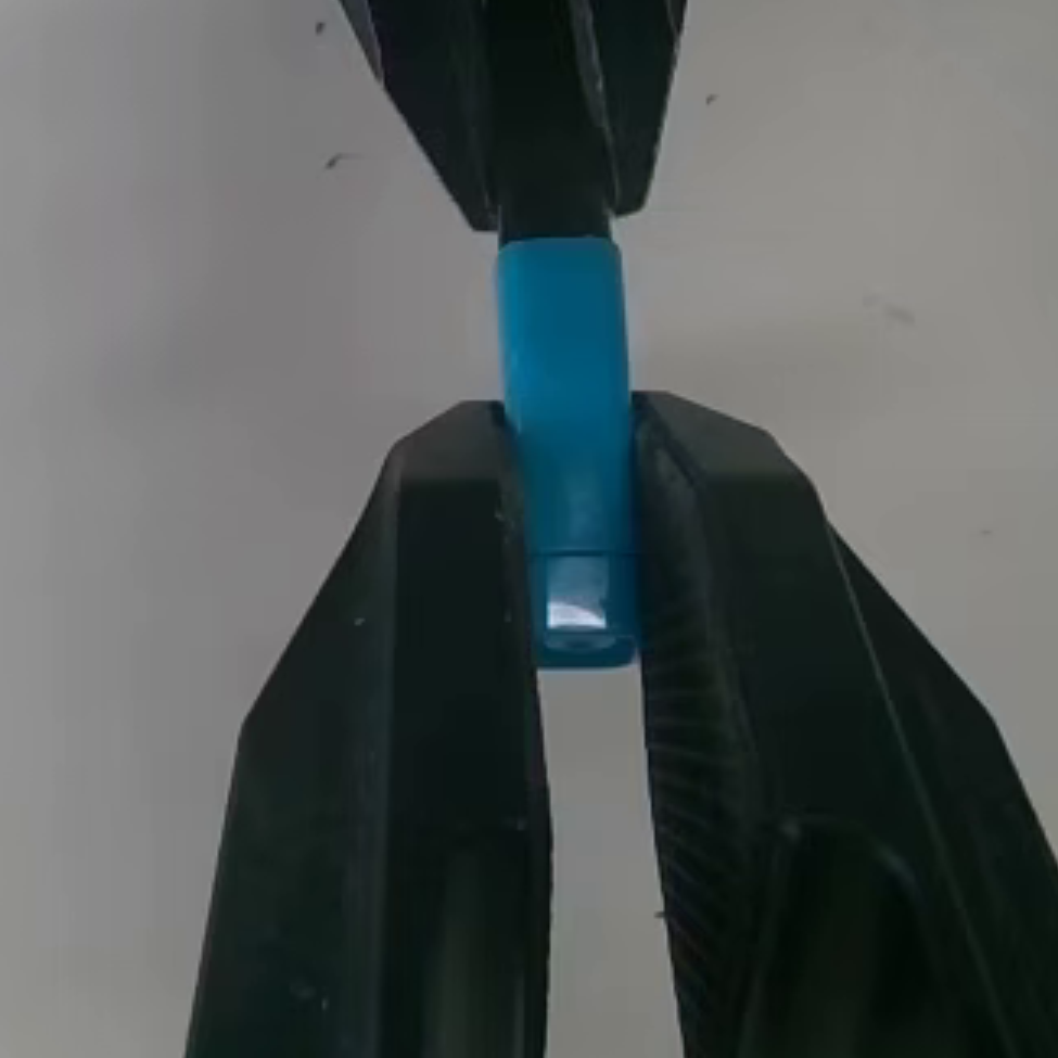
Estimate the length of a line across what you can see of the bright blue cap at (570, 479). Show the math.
Real size ≈ 3.3 cm
Edges: (556, 238), (582, 664)
Apparent size = sqrt((582 - 556)^2 + (664 - 238)^2) = 427 px
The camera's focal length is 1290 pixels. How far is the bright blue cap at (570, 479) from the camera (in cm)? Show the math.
Distance from the camera = focal length * real size / apparent size = 1290 * 3.3 / 427 = 10.0 cm
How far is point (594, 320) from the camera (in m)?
0.101
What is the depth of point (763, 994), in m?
0.064
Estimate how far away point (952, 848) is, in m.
0.061
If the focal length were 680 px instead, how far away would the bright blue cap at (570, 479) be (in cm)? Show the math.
Distance from the camera = focal length * real size / apparent size = 680 * 3.3 / 427 = 5.3 cm
